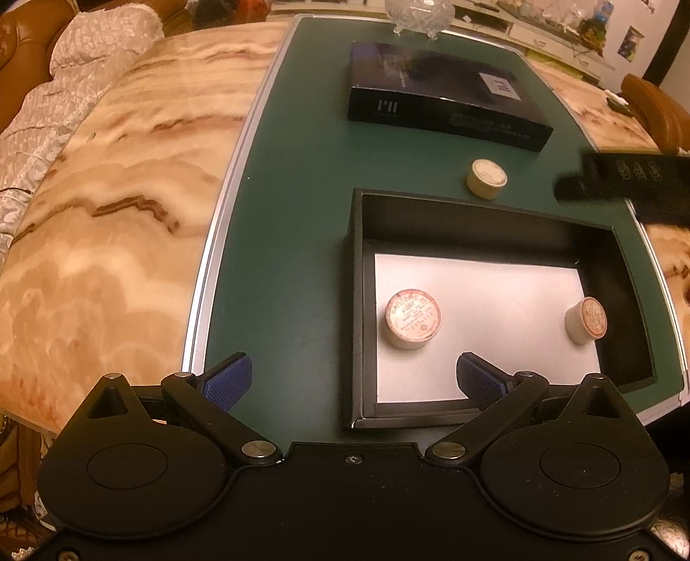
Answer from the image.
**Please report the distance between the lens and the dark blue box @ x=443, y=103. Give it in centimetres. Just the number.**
32.7

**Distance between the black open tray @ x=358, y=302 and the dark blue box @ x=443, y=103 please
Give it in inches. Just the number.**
11.0

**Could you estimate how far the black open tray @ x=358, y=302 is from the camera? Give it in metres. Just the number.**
0.185

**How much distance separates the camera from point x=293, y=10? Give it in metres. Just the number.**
1.360

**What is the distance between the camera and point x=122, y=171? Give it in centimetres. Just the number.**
31.0

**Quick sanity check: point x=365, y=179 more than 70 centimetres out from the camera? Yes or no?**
no

